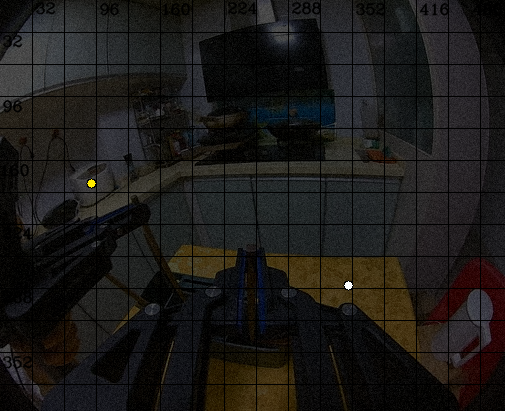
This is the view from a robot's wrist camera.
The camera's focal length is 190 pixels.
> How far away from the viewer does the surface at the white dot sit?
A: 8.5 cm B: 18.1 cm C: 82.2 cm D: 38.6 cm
D
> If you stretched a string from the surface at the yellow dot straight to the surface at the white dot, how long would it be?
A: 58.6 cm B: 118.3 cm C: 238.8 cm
B
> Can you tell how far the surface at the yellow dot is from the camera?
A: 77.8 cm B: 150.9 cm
A
